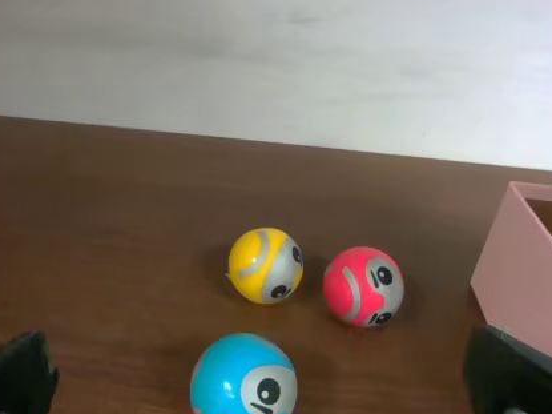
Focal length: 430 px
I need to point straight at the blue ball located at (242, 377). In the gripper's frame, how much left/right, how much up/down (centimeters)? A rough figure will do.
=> left 1 and down 11
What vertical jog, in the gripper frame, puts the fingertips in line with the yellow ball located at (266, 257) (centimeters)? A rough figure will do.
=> down 11
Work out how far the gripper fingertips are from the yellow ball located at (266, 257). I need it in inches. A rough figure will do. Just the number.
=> 9
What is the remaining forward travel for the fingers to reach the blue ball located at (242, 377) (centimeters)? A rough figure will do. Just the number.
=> 9
